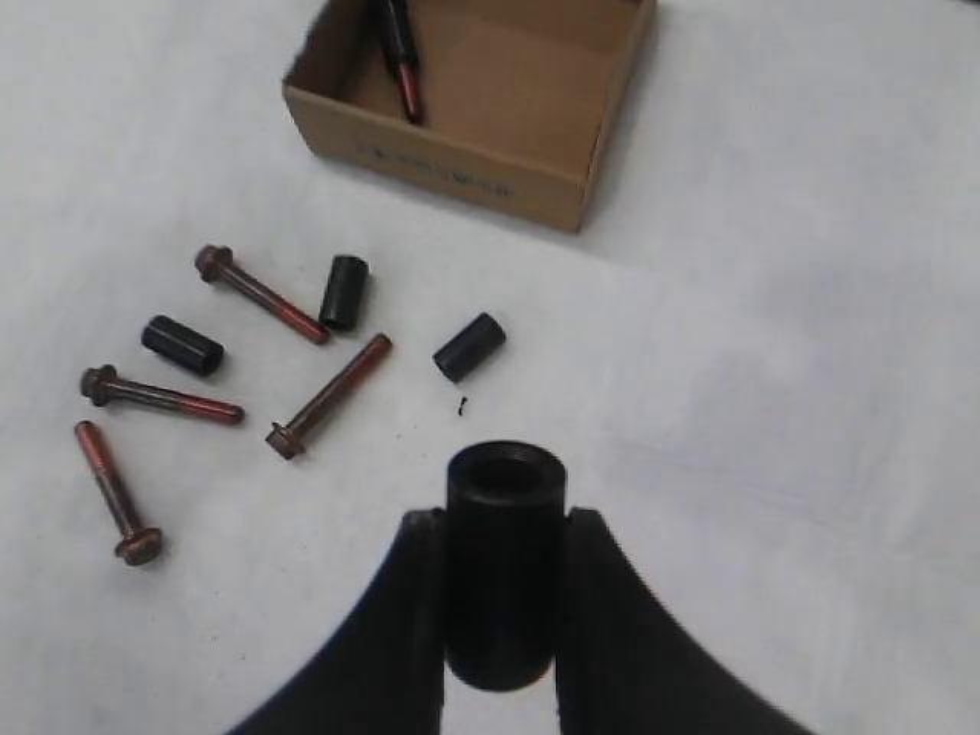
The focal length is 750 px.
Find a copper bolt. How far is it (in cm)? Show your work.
Pixel: (216, 261)
Edge pixels: (199, 254), (318, 321)
Size in the image = √((318 - 199)² + (321 - 254)²) = 137 px
Physical size ≈ 6.2 cm
Distance from the camera = focal length × physical size / size in the image = 750 × 6.2 / 137 = 33.9 cm
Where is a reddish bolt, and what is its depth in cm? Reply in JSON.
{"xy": [141, 544], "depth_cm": 32.1}
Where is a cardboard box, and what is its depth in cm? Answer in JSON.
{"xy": [525, 77], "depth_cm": 39.1}
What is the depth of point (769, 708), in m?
0.07
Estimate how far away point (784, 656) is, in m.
0.33
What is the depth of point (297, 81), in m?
0.35
